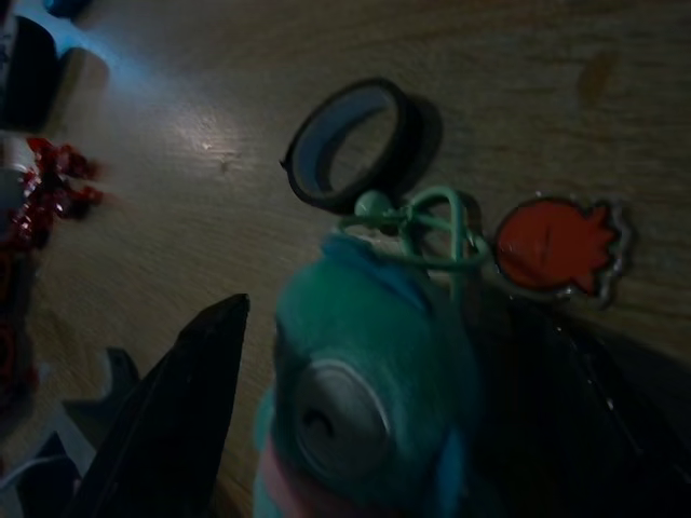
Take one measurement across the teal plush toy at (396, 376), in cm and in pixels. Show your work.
Real span ≈ 4.0 cm
Endpoints: (275, 375), (477, 378)
Apparent span = √((477 − 275)² + (378 − 375)²) = 202 px
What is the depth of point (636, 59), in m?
0.11
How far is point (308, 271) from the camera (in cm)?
9.6
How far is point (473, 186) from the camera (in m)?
0.13
